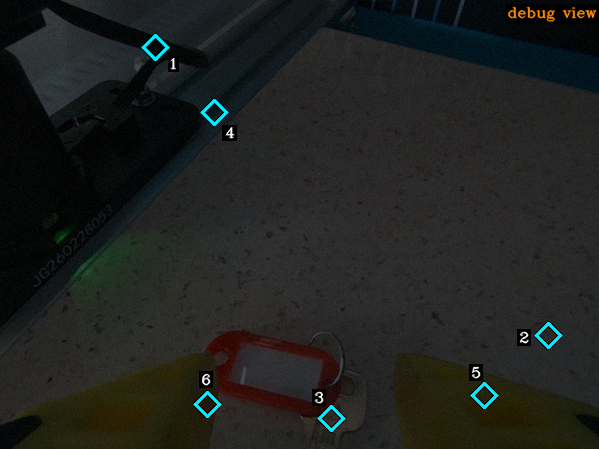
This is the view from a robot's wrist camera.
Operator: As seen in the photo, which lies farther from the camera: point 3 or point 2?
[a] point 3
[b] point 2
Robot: b
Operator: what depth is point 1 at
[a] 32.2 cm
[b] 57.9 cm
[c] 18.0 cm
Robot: c
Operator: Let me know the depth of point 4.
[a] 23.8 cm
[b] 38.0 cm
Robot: a
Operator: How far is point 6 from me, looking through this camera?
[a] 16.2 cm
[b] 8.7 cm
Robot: b
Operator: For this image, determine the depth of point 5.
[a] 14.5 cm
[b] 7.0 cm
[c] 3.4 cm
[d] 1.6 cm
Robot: b
